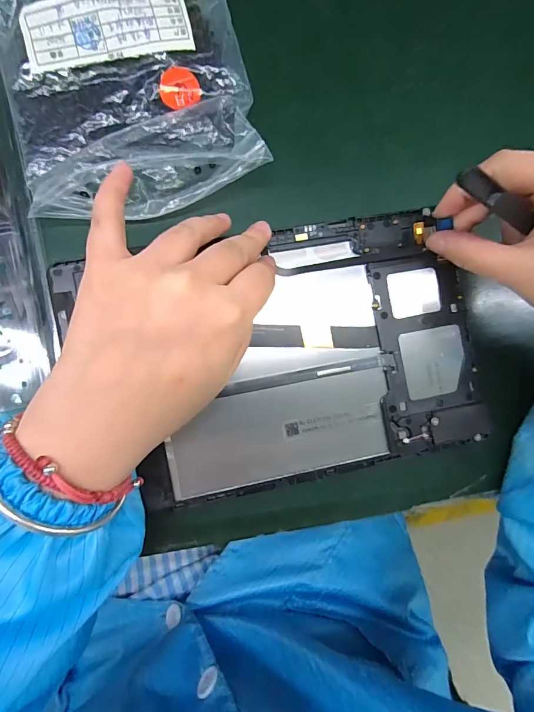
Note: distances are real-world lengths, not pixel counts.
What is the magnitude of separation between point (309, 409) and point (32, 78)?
0.26 metres

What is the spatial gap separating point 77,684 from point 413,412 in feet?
1.40

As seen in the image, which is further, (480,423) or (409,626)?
(409,626)

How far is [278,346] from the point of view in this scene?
224 millimetres

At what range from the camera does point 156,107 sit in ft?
0.78

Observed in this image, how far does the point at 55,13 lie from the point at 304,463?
30.3cm

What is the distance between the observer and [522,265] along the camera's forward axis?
18.8 cm

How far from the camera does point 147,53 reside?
22.9cm

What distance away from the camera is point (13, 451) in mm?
144

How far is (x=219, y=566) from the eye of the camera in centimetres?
39.1

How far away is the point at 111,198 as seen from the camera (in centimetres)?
16.1

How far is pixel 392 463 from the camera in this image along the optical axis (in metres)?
0.24

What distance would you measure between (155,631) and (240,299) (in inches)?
14.35

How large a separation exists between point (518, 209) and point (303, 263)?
0.363ft

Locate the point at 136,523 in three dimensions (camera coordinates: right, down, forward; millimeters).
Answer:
(-67, 86, 194)

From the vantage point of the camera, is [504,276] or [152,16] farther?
[152,16]

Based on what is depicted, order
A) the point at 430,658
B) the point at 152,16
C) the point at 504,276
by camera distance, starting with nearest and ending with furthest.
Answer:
the point at 504,276 → the point at 152,16 → the point at 430,658

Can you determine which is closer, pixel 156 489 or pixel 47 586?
pixel 47 586

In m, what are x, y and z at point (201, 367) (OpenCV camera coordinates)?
(-0.027, 0.005, 0.156)

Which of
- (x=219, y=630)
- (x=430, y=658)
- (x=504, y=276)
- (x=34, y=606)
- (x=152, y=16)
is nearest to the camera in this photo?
(x=34, y=606)

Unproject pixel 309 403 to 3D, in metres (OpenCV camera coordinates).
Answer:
(0.025, 0.028, 0.225)

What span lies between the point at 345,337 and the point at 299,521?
0.12 meters

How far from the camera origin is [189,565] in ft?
1.36
